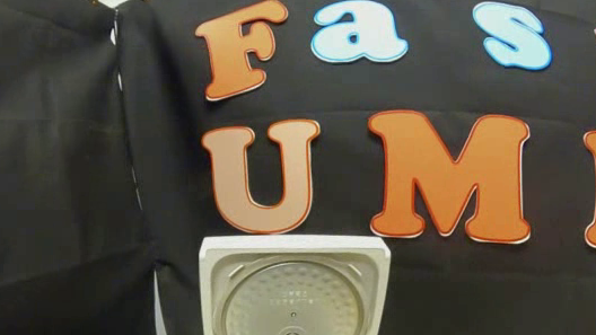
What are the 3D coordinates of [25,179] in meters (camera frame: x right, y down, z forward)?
(-0.568, -0.009, 0.612)

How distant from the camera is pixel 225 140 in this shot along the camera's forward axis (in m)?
0.952

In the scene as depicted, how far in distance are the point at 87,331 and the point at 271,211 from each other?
57.2 cm

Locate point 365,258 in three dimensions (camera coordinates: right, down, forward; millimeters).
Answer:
(84, 121, 419)

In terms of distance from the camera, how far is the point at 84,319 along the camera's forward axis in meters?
0.665

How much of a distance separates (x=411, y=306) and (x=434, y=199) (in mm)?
269

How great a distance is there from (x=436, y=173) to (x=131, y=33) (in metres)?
1.093

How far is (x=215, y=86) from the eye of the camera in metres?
0.980

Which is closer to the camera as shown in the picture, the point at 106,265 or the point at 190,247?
the point at 106,265

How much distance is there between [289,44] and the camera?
2.990ft

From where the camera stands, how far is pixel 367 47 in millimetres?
833

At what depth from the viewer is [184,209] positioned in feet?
3.306

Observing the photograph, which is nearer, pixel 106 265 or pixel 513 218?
pixel 513 218

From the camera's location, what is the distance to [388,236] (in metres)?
0.755

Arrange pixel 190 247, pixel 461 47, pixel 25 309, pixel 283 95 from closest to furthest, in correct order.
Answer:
1. pixel 25 309
2. pixel 461 47
3. pixel 283 95
4. pixel 190 247

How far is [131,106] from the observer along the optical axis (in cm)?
106.4

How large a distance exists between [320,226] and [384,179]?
19.4 cm

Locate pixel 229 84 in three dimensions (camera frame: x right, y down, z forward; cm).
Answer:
(-17.5, -26.7, 96.4)

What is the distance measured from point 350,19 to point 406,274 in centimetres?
70.9

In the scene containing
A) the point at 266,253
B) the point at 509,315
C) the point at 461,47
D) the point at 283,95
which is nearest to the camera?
the point at 266,253

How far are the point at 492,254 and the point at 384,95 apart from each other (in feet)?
1.474

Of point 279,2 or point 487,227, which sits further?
point 279,2

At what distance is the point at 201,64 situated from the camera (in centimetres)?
101.0
